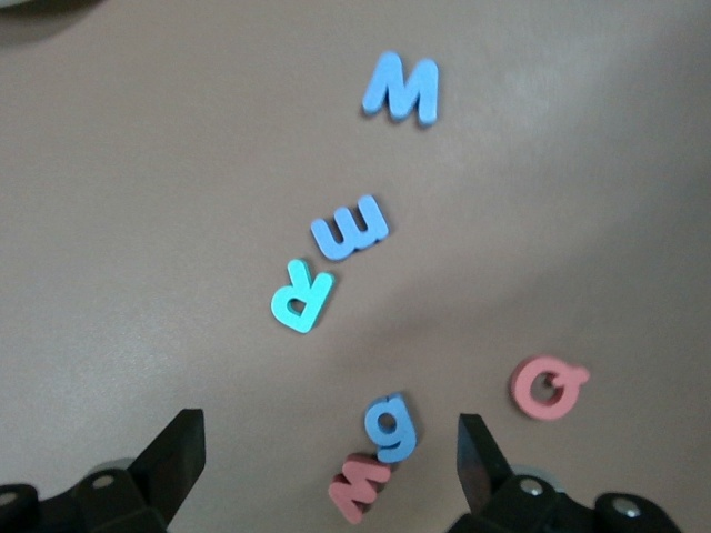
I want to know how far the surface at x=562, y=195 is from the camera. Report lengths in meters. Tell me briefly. The depth of the surface at x=562, y=195 is 0.227 meters.
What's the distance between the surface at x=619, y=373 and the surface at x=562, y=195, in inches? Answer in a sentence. The actual distance between the surface at x=619, y=373 and the surface at x=562, y=195 is close to 3.9 inches.
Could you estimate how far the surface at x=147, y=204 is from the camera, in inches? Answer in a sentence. Along the camera's viewing axis, the surface at x=147, y=204 is 9.3 inches out.
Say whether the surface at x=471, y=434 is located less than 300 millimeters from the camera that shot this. yes
